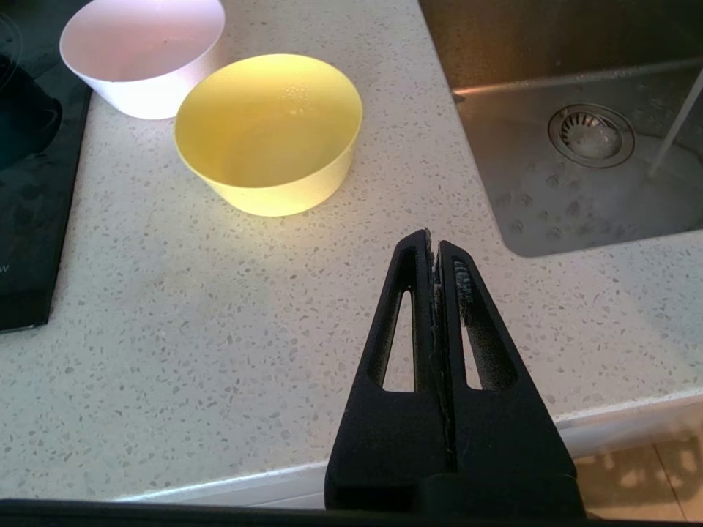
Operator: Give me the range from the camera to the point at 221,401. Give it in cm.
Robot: 26 cm.
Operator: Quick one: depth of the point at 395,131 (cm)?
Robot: 36 cm.
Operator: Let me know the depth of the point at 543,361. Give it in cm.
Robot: 26 cm.
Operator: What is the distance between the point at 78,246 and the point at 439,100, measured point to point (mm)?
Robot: 278 mm.
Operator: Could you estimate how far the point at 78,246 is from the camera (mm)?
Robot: 327 mm.
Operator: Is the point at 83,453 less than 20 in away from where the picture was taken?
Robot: Yep.
